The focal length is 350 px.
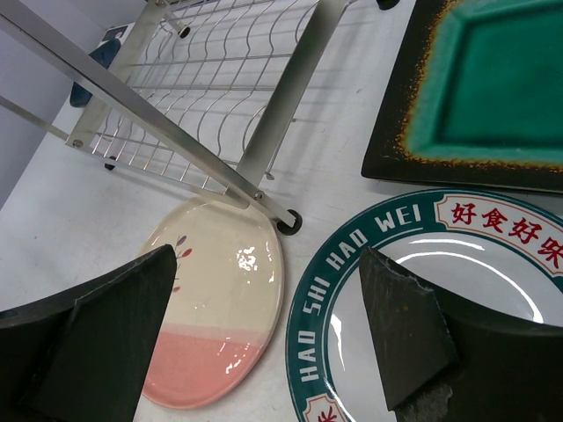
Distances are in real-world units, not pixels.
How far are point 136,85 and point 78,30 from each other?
0.395 meters

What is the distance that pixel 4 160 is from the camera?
78.8 cm

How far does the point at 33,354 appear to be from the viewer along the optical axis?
6.5cm

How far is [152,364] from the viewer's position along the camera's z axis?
1.106 feet

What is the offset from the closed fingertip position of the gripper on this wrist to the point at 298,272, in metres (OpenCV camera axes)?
(0.021, 0.032, 0.146)

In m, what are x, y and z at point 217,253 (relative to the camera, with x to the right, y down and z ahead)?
(-0.065, 0.038, 0.348)

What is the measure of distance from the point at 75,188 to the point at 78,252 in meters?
0.150

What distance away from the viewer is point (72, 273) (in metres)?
0.494

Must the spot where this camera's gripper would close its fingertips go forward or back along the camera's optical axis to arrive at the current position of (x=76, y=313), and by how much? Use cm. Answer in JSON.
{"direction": "back", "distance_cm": 7.1}

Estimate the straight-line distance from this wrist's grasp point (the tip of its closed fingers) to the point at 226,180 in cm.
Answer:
11.0

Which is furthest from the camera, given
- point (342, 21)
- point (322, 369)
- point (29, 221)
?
point (29, 221)

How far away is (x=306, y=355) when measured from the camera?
0.811 feet

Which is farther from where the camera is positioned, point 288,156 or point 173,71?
point 173,71

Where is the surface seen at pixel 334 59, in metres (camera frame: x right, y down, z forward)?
(0.057, -0.170, 0.372)

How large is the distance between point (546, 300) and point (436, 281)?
0.195 ft

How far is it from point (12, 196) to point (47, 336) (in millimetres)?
888

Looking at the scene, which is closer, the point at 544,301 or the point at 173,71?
the point at 544,301

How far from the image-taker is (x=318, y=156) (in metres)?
0.333

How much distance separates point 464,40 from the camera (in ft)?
0.919

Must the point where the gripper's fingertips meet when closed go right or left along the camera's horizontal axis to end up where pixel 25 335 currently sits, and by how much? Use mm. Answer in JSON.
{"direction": "left", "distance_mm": 41}

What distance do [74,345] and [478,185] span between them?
23.7 centimetres

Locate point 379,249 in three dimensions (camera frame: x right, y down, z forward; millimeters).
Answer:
(72, 25, 256)

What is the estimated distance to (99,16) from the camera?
2.710 feet

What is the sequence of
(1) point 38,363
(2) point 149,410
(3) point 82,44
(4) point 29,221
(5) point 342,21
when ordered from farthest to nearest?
(3) point 82,44 > (4) point 29,221 > (5) point 342,21 > (2) point 149,410 > (1) point 38,363

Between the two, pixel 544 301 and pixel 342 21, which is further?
pixel 342 21

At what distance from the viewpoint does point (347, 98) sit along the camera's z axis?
0.342 meters

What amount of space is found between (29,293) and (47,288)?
0.053m
